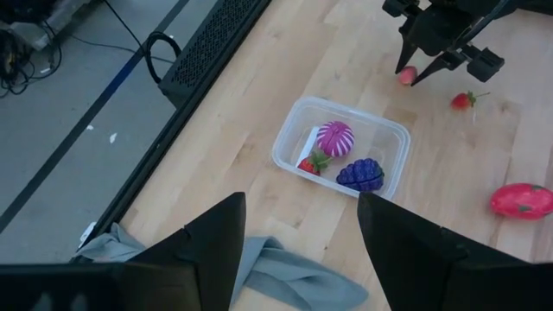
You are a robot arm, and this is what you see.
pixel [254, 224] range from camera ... 41.1 cm
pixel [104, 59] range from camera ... 172.6 cm
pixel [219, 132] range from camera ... 47.5 cm
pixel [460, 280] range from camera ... 5.5 cm
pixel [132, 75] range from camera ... 165.0 cm
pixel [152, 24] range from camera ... 179.9 cm
